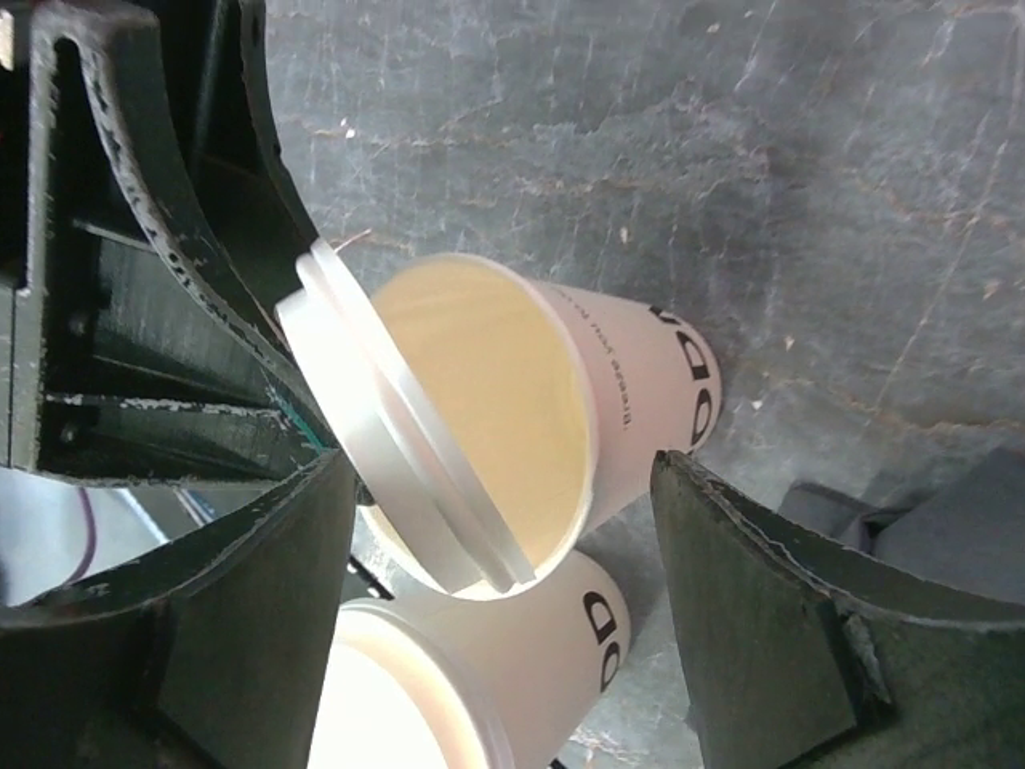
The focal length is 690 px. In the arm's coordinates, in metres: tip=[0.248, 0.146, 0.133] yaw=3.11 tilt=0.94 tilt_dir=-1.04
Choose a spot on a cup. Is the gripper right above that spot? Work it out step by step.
Cup: at (505, 385)
Where the gripper would land: (511, 461)
Gap right in the image ~ -0.006 m
Gap up in the image ~ 0.016 m
Image right, in the arm's axes = (cos(yaw), sin(yaw)) = (cos(3.11), sin(3.11)) = (-1.000, 0.032)
Image up, in the arm's axes = (-sin(yaw), cos(yaw)) = (-0.032, -1.000)
Move = gap right * image right + gap up * image up = -0.006 * (-1.000, 0.032) + 0.016 * (-0.032, -1.000) = (0.005, -0.016) m
New position = tip + move = (0.248, 0.146) + (0.005, -0.016) = (0.253, 0.130) m
Distance to move = sqrt(0.005**2 + (-0.016)**2) = 0.017 m
Lined up (within 0.02 m)? 0.017 < 0.02, so yes
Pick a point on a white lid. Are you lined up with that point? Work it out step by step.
White lid: at (396, 439)
Where the gripper would land: (511, 461)
Gap right in the image ~ 0.000 m
Gap up in the image ~ 0.010 m
Image right, in the arm's axes = (cos(yaw), sin(yaw)) = (cos(3.11), sin(3.11)) = (-1.000, 0.032)
Image up, in the arm's axes = (-sin(yaw), cos(yaw)) = (-0.032, -1.000)
Move = gap right * image right + gap up * image up = 0.000 * (-1.000, 0.032) + 0.010 * (-0.032, -1.000) = (0.000, -0.010) m
New position = tip + move = (0.248, 0.146) + (0.000, -0.010) = (0.248, 0.136) m
Distance to move = sqrt(0.000**2 + (-0.010)**2) = 0.010 m
Lined up (within 0.02 m)? 0.010 < 0.02, so yes
